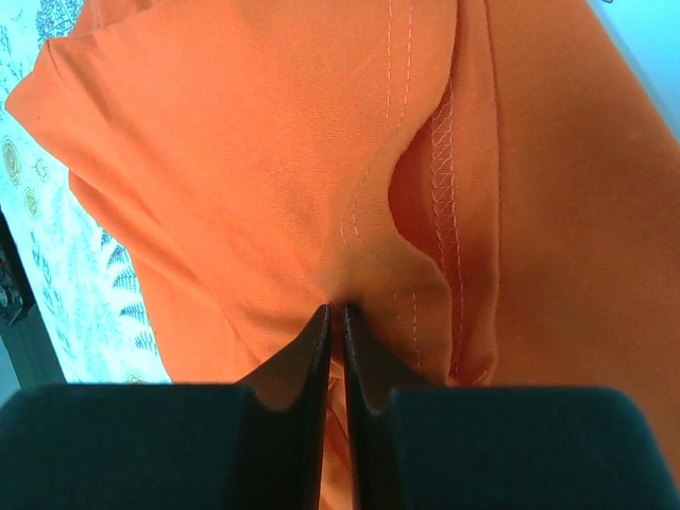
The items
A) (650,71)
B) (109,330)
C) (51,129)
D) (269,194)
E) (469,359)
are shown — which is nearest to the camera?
(650,71)

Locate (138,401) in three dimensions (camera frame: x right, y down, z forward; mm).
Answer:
(-16, 11, 33)

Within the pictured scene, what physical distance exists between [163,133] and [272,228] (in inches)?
2.69

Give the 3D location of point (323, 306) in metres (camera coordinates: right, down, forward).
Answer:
(-0.006, 0.016, 0.140)

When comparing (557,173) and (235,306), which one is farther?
(235,306)

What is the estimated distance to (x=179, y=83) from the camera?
6.51 inches

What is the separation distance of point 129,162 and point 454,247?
5.95 inches

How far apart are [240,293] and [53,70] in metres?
0.144

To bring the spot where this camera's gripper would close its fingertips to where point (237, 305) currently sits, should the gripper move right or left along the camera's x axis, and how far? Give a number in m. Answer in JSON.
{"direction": "left", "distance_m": 0.040}

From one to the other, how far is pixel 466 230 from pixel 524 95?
3.6cm

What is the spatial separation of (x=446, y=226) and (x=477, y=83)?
0.038 m

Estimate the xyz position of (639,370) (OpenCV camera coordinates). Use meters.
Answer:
(0.073, 0.027, 0.100)

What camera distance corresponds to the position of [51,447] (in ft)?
0.101

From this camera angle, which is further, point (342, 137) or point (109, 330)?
point (109, 330)

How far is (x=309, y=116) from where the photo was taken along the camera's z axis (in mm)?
137

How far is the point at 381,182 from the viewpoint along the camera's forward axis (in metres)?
0.117

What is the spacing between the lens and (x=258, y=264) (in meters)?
0.159

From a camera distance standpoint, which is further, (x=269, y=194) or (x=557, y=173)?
(x=269, y=194)

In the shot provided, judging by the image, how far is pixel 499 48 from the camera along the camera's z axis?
104 millimetres

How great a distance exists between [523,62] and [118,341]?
274 mm

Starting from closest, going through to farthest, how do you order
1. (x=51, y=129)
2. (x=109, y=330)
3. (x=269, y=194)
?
(x=269, y=194) < (x=51, y=129) < (x=109, y=330)

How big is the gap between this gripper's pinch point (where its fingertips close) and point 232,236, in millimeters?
52

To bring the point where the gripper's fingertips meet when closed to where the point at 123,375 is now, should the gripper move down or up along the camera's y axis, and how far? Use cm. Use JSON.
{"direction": "down", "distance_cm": 5.8}

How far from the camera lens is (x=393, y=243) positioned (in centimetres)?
11.7

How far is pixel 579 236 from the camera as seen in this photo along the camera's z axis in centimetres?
10.2

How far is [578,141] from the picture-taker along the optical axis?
0.098 meters

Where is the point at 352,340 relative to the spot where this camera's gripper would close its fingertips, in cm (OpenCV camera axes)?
(0.4, 0.2, -4.1)
